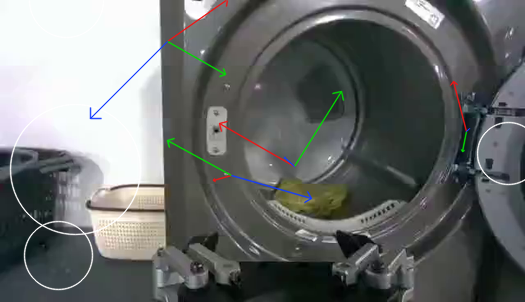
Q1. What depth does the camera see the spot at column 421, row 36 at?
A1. 15.4 cm.

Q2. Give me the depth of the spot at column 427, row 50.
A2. Approximately 15.6 cm.

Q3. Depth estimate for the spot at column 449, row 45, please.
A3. 15.6 cm, roughly.

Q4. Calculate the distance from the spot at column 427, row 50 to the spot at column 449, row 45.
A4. It comes to 1.3 cm.

